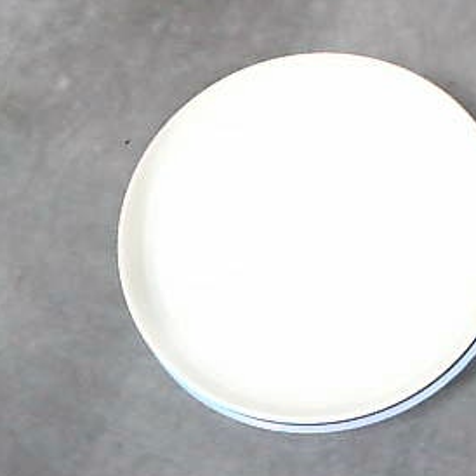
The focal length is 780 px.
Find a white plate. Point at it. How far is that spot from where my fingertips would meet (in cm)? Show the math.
Where the fingertips would meet: pixel (207, 364), depth ≈ 12.3 cm
White plate: pixel (317, 231), depth ≈ 43.4 cm
Ahead = object depth − fingertip depth = 43.4 − 12.3 = 31.1 cm
Right of the fingertips ≈ 6.3 cm
Down from the fingertips ≈ 0.1 cm
Distance = √(ahead² + right² + down²) = √(31.1² + 6.3² + 0.1²) = 31.7 cm
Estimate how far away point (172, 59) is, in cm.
52.9
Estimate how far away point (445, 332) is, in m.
0.377
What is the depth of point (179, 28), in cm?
54.2
